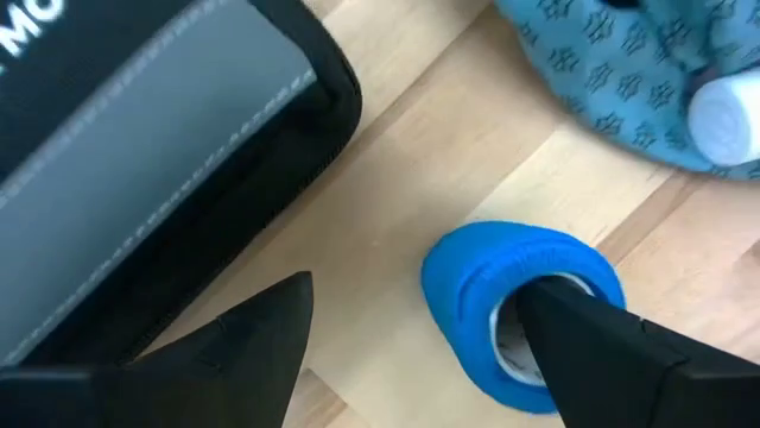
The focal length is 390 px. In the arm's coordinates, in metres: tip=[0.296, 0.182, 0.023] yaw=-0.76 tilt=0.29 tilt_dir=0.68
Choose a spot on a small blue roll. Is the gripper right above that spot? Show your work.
Small blue roll: at (468, 297)
Going straight down, the gripper lands at: (407, 262)
Error right in the image ≈ 0.011 m
Error up in the image ≈ 0.000 m
Image right, in the arm's axes = (cos(yaw), sin(yaw)) = (cos(-0.76), sin(-0.76)) = (0.725, -0.689)
Image up, in the arm's axes = (-sin(yaw), cos(yaw)) = (0.689, 0.725)
Move = error right × image right + error up × image up = 0.011 × (0.725, -0.689) + 0.000 × (0.689, 0.725) = (0.008, -0.008) m
Goal = tip + move = (0.296, 0.182) + (0.008, -0.008) = (0.304, 0.174) m
Length of the move = √(0.008² + (-0.008)²) = 0.011 m
Lined up (within 0.02 m)? 0.011 < 0.02, so yes
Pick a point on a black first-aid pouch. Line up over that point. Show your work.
Black first-aid pouch: at (154, 131)
Going straight down, the gripper lands at: (407, 262)
Error right in the image ≈ -0.056 m
Error up in the image ≈ 0.038 m
Image right, in the arm's axes = (cos(yaw), sin(yaw)) = (cos(-0.76), sin(-0.76)) = (0.725, -0.689)
Image up, in the arm's axes = (-sin(yaw), cos(yaw)) = (0.689, 0.725)
Move = error right × image right + error up × image up = -0.056 × (0.725, -0.689) + 0.038 × (0.689, 0.725) = (-0.014, 0.066) m
Goal = tip + move = (0.296, 0.182) + (-0.014, 0.066) = (0.282, 0.248) m
Length of the move = √((-0.014)² + 0.066²) = 0.067 m
Lined up before moving (within 0.02 m)? 0.067 ≥ 0.02, so no
